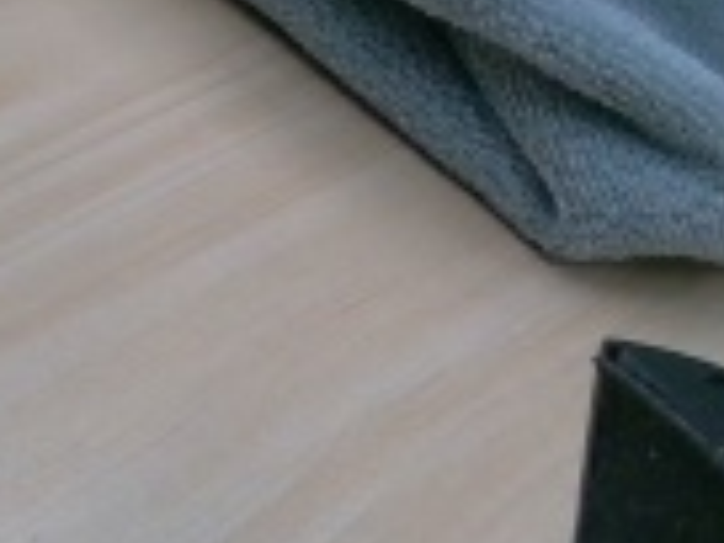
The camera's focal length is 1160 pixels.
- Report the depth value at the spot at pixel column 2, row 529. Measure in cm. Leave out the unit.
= 15.5
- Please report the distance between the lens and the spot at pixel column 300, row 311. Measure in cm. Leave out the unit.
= 20.9
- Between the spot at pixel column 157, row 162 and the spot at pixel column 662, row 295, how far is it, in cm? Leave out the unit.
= 10.8
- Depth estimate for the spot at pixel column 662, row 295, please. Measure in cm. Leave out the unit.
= 25.3
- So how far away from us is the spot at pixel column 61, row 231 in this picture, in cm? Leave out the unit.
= 19.9
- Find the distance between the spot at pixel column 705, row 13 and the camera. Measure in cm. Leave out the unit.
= 25.0
